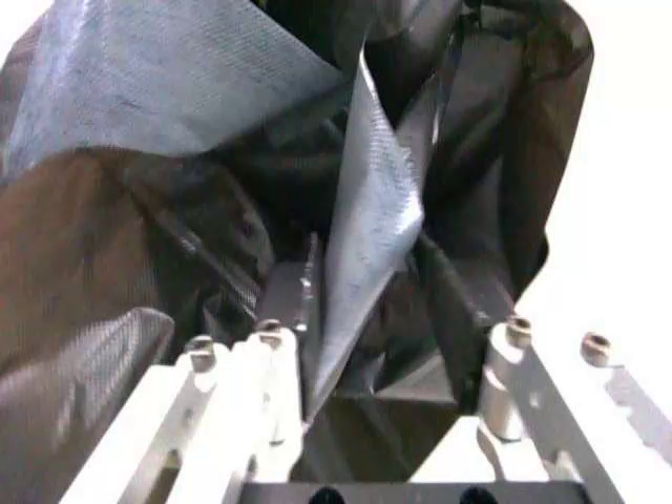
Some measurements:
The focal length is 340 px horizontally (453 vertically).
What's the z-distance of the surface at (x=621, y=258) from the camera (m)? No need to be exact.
approximately 0.22 m
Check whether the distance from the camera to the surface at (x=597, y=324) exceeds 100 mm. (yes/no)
yes
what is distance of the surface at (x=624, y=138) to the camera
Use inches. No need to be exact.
approximately 9 in
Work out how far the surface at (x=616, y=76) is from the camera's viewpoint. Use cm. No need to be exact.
approximately 22 cm
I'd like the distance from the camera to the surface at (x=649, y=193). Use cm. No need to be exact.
approximately 21 cm
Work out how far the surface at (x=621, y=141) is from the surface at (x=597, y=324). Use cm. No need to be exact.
approximately 9 cm
